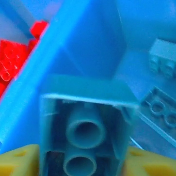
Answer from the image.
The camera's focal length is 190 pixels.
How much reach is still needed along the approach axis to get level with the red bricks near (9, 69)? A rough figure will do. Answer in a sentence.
The along-axis distance from the fingertips to the red bricks near (9, 69) works out to 168 millimetres.
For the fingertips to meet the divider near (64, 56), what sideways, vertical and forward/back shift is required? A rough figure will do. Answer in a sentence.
Seen from the gripper's frame, the fingertips reach the divider near (64, 56) by moving 9 millimetres to the left, 27 millimetres up and 67 millimetres forward.
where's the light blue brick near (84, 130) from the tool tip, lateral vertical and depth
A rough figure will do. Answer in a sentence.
Seen from the gripper's frame, the fingertips reach the light blue brick near (84, 130) by moving 2 millimetres to the right, 22 millimetres up and 8 millimetres back.
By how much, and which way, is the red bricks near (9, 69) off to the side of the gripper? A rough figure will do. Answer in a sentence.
The arm's lateral step to align the jaws with the red bricks near (9, 69) is 90 millimetres to the left.
